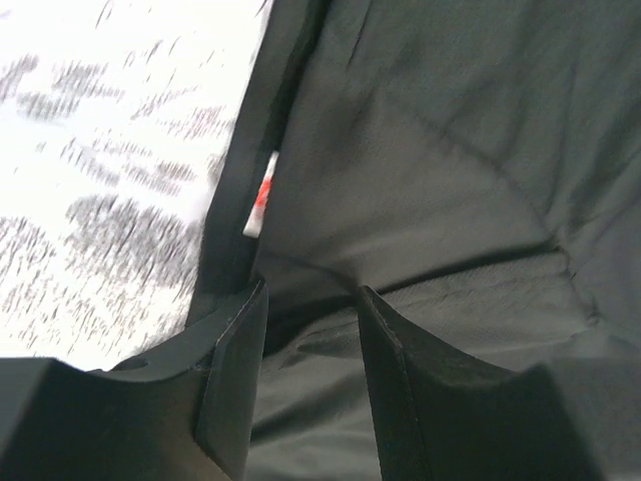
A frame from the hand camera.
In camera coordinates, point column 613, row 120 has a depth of 0.132 metres.
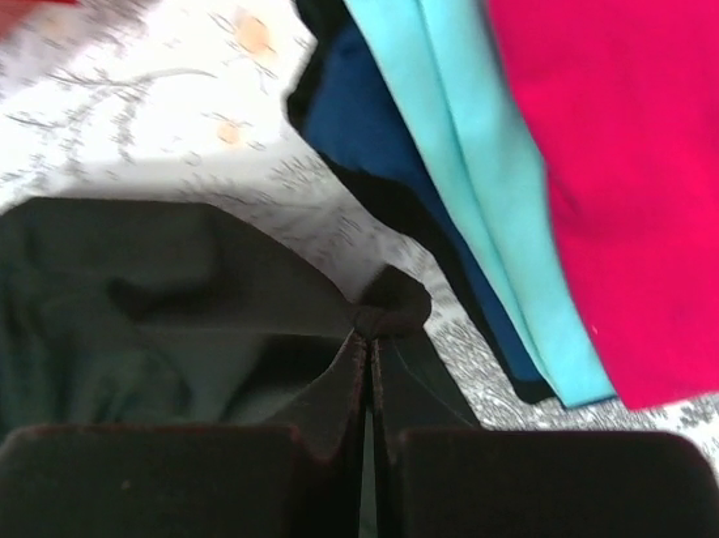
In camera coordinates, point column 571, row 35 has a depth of 0.137 metres.
